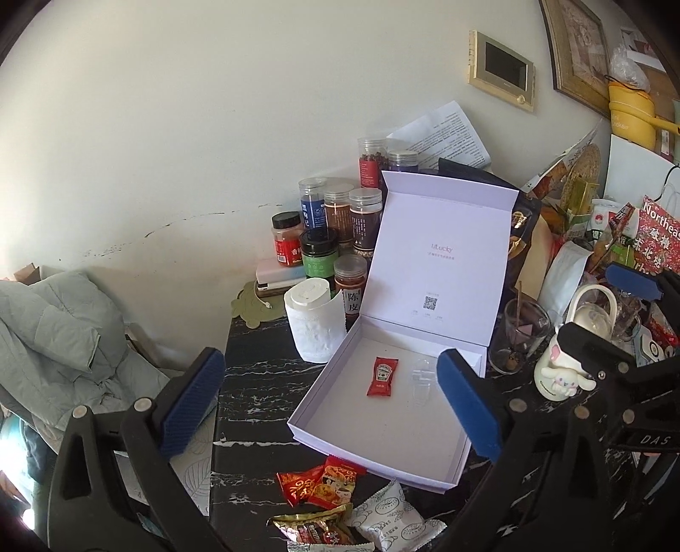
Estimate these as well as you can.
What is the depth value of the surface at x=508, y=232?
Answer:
About 34.9 centimeters.
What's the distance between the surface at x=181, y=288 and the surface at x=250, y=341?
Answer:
The distance is about 30.0 centimeters.
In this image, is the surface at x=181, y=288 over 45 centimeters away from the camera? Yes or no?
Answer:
yes
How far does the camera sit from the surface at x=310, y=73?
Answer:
I'd say 40.4 centimeters.
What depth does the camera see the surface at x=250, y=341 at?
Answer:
The depth is 48.0 centimeters.
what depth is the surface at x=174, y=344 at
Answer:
I'd estimate 73.0 centimeters.
